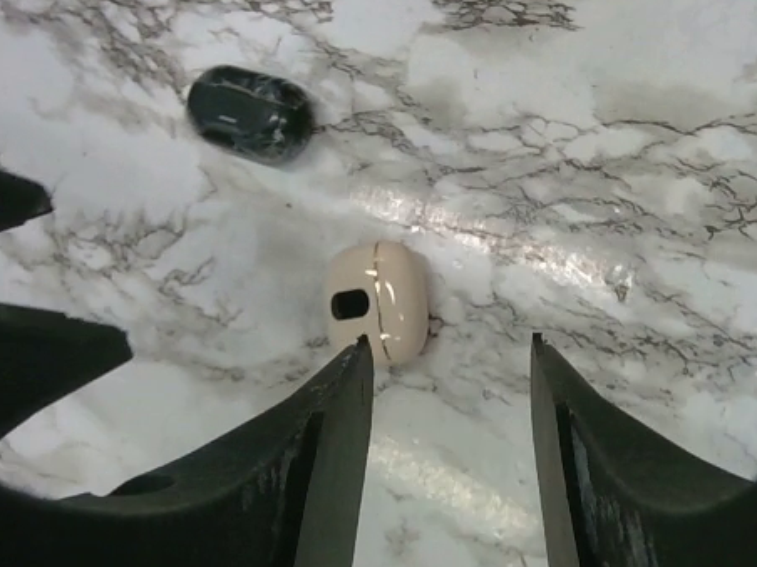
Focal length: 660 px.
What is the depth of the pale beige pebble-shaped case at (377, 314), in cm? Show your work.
Physical span ≈ 5.1 cm
Endpoints: (372, 245), (381, 365)
Apparent span = √((381 − 372)² + (365 − 245)²) = 120 px
Distance = focal length × physical span ÷ apparent span = 660 × 5.1 ÷ 120 = 28.0 cm
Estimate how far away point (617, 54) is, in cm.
28.0
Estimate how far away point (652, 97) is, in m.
0.273
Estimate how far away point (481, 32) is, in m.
0.300
